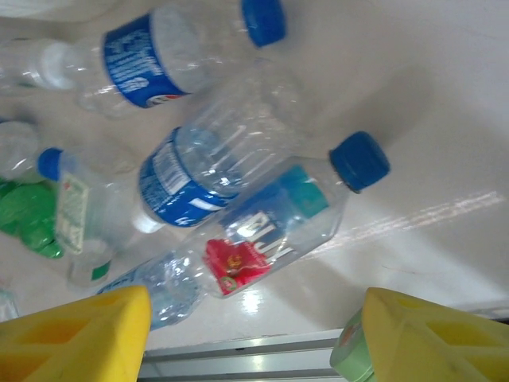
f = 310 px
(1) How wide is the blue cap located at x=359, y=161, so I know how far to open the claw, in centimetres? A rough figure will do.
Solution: 3 cm.
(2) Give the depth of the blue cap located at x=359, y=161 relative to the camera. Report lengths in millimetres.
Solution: 169 mm.
